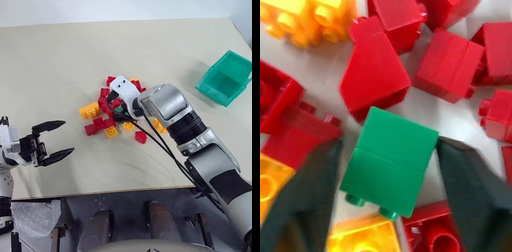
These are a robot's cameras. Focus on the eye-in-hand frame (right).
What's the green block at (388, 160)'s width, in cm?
Probably around 3 centimeters.

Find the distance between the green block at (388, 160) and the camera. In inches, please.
4 inches, roughly.

